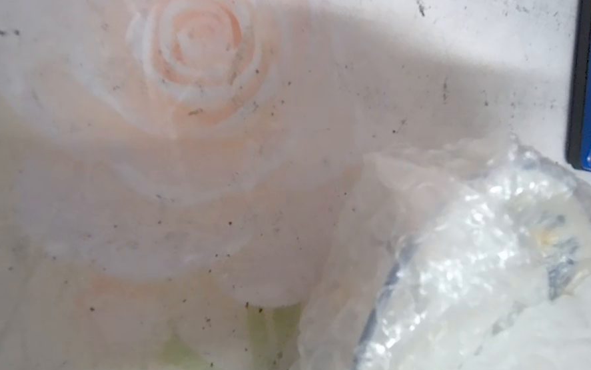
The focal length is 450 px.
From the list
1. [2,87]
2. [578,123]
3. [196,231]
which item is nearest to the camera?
[2,87]

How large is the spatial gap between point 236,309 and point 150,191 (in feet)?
0.127

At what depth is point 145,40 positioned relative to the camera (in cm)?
11.2

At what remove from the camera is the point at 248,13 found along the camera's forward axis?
125 millimetres

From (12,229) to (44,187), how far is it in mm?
10

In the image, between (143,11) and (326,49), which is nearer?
(143,11)

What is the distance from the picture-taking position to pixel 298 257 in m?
0.136

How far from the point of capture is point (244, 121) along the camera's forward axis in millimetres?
126

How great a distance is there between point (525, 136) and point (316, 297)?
12.7 cm

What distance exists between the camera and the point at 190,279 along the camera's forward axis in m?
0.120

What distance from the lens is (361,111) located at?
145mm

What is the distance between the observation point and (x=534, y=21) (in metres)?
0.197

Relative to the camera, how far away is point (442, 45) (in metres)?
0.163

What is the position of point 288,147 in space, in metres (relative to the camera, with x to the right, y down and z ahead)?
(-0.002, -0.010, 0.133)

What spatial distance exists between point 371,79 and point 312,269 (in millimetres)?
60

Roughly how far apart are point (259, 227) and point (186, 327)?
0.032 meters

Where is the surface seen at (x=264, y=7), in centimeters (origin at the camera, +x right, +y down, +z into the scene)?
(-0.8, -4.5, 12.7)

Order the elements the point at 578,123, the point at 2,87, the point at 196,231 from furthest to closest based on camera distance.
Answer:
the point at 578,123 > the point at 196,231 > the point at 2,87

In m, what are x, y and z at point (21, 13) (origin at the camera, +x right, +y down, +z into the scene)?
(-0.055, -0.032, 0.100)

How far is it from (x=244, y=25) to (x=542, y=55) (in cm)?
15.0

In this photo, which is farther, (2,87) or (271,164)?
(271,164)

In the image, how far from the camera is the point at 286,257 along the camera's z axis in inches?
5.28

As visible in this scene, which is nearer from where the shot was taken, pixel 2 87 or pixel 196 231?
pixel 2 87
